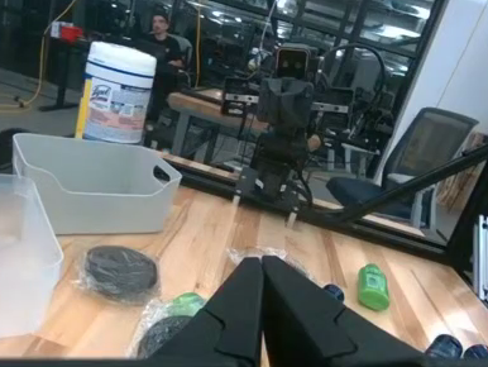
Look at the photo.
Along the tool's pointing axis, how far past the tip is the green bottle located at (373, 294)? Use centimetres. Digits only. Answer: 34
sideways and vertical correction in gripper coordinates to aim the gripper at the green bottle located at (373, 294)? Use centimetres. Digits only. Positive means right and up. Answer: 17, -23
